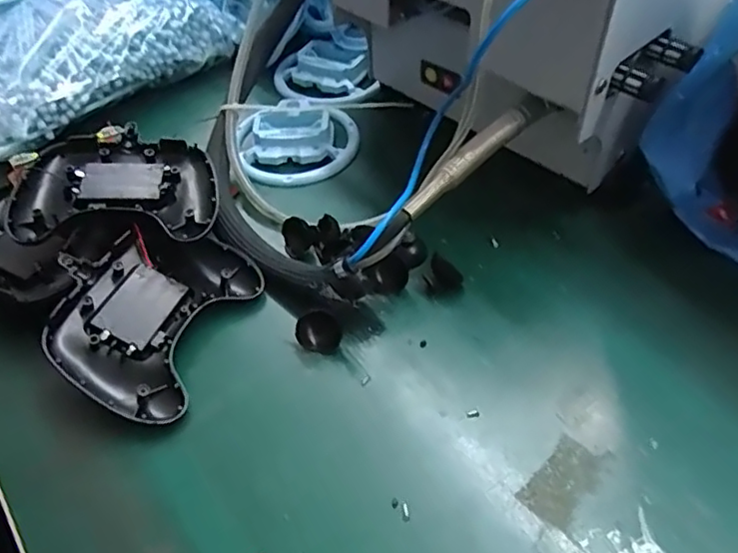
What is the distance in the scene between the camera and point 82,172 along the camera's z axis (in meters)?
0.389

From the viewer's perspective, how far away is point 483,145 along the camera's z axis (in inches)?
14.17

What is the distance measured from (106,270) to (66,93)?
19.8cm

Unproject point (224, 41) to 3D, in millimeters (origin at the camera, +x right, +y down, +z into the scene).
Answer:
(-138, -223, 571)

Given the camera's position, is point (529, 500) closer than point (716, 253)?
Yes

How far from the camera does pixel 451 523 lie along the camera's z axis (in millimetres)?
288

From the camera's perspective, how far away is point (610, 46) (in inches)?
12.52

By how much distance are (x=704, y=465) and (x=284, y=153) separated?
13.39 inches

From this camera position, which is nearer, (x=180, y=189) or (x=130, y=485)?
(x=130, y=485)

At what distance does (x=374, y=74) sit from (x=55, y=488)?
39.5 cm

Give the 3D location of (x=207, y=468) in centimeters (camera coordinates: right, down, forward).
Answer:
(-8.5, 10.1, 31.5)

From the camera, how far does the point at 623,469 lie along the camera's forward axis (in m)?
0.304

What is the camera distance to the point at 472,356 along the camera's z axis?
1.161 feet

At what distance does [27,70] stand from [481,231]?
15.01 inches

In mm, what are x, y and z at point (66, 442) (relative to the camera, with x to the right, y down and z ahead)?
(-166, 91, 324)

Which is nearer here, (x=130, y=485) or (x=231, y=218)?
(x=130, y=485)

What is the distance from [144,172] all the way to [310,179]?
12.1 centimetres

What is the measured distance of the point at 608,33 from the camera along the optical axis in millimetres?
309

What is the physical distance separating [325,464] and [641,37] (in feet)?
0.934

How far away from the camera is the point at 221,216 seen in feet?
1.261

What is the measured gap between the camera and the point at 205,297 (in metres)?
0.364

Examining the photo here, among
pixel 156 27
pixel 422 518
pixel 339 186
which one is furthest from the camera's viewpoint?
pixel 156 27

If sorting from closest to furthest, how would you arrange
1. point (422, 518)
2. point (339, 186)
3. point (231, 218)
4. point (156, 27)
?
point (422, 518)
point (231, 218)
point (339, 186)
point (156, 27)
